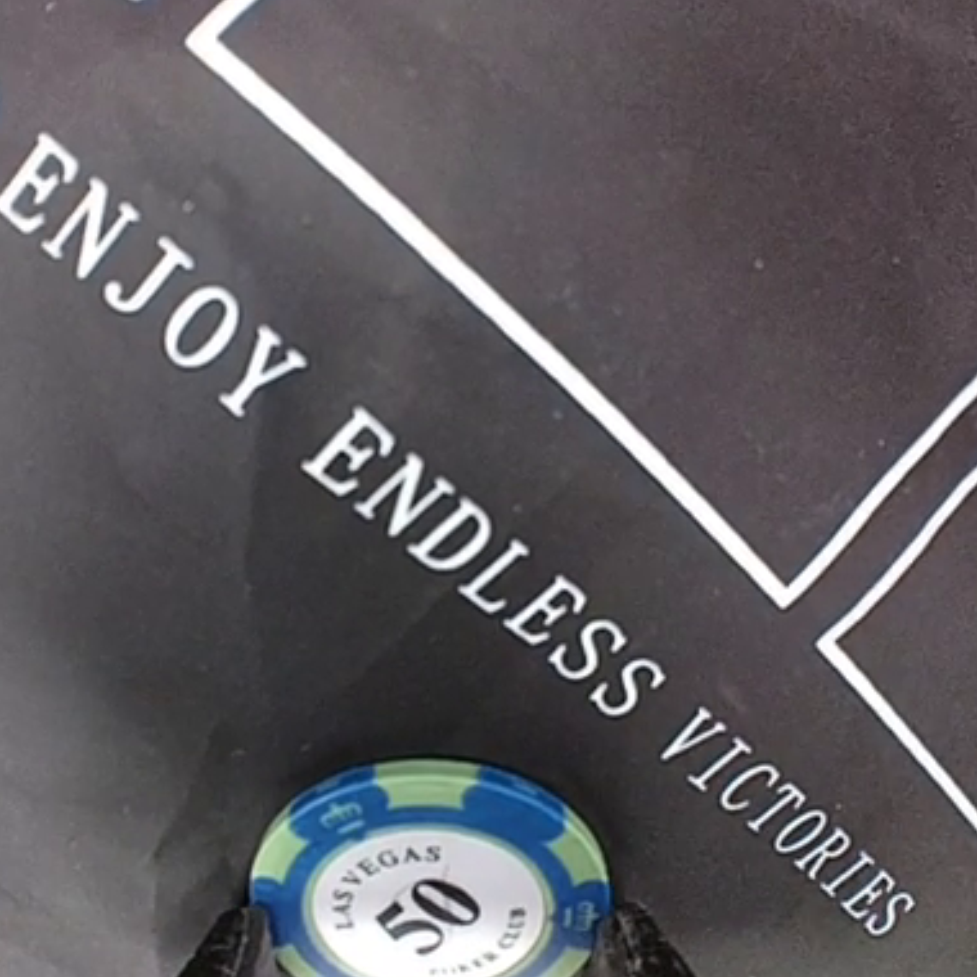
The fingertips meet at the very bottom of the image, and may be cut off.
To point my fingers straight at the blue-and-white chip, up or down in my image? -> up
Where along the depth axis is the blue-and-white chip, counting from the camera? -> approximately 8.4 cm
